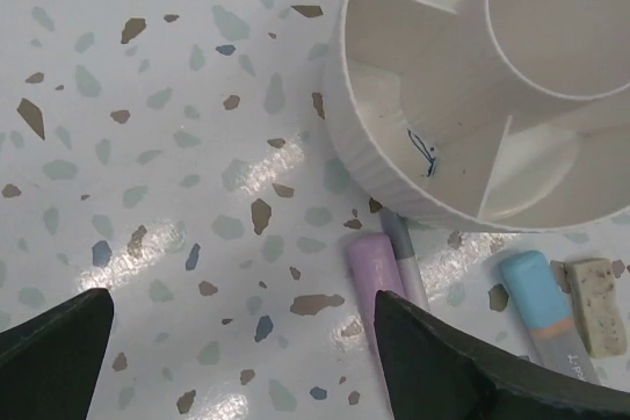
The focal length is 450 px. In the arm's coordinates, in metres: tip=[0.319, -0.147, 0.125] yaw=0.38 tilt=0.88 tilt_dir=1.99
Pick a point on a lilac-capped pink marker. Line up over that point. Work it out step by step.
Lilac-capped pink marker: pixel (370, 254)
Where the gripper would land: (256, 273)
Offset right in the image ≈ 0.065 m
Offset up in the image ≈ 0.012 m
Image right, in the arm's axes = (cos(yaw), sin(yaw)) = (cos(0.38), sin(0.38)) = (0.929, 0.371)
Image up, in the arm's axes = (-sin(yaw), cos(yaw)) = (-0.371, 0.929)
Move = offset right * image right + offset up * image up = 0.065 * (0.929, 0.371) + 0.012 * (-0.371, 0.929) = (0.056, 0.035) m
New position = tip + move = (0.319, -0.147) + (0.056, 0.035) = (0.375, -0.112) m
Distance to move = sqrt(0.056^2 + 0.035^2) = 0.066 m
Already lined up (within 0.02 m)? 0.066 >= 0.02, so no
